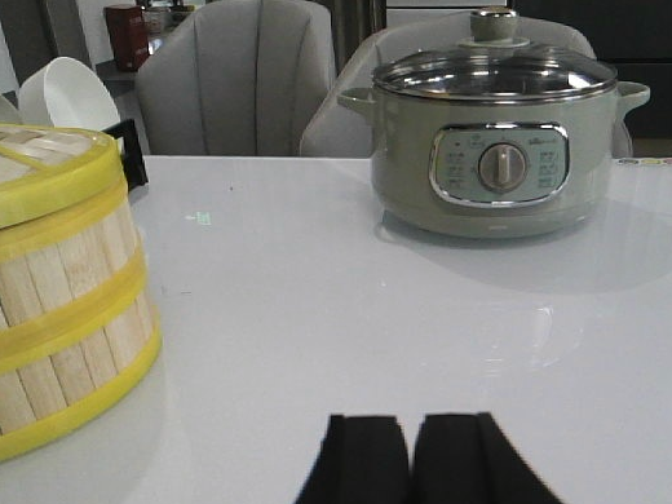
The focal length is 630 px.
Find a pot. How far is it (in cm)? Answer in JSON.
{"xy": [493, 124], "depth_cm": 53.8}
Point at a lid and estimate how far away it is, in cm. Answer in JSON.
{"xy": [495, 66], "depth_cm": 60.1}
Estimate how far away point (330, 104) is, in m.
0.957
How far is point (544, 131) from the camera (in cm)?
54.1
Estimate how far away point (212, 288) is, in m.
0.545
